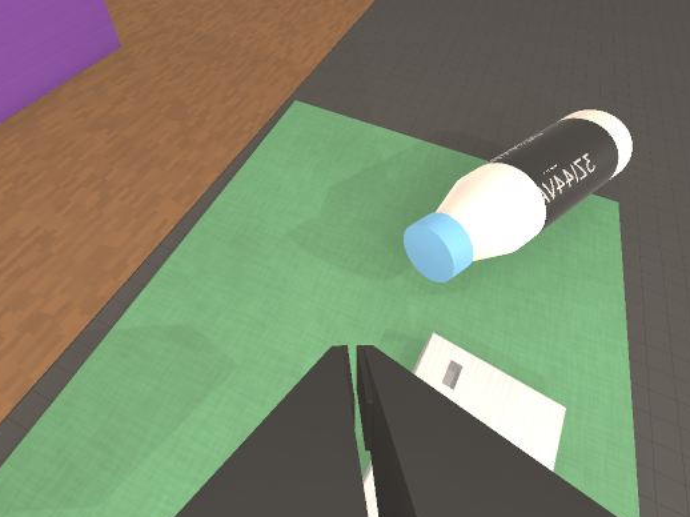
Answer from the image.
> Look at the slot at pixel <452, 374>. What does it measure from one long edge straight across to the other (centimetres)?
0.5
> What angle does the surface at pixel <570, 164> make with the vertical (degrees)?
67
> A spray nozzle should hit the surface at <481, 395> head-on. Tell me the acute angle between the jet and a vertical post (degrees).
0
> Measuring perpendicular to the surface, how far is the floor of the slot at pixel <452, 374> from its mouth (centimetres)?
0.9
